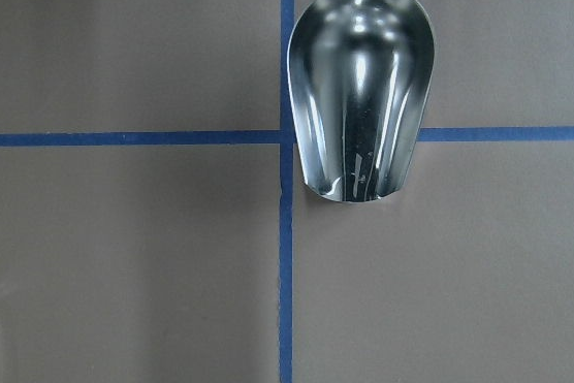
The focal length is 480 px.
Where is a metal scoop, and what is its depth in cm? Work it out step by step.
Position in the image: (361, 43)
Opposite edges: (289, 77), (429, 77)
Apparent size = 429 - 289 = 140 px
Real size: about 9.3 cm
Depth = focal length * real size / apparent size = 480 * 9.3 / 140 = 31.9 cm
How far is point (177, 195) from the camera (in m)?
0.370
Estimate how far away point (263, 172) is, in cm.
36.4
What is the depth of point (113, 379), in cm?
37.6
